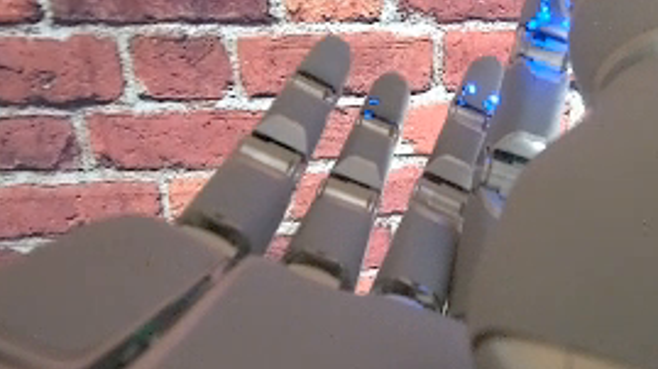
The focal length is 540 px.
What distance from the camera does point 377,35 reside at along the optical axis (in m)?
0.515

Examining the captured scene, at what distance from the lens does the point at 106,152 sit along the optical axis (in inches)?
23.37

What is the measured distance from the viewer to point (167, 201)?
2.031ft

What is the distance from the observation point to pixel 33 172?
608mm

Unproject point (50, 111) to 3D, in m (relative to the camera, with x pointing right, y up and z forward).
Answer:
(-0.248, 0.065, 0.575)

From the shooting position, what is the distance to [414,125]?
56.0cm

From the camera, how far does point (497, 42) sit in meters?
0.511

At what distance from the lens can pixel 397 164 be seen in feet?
1.917

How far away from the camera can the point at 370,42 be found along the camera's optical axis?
20.45 inches

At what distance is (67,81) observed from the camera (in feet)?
1.833

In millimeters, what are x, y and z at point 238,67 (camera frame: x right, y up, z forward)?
(-78, 103, 541)
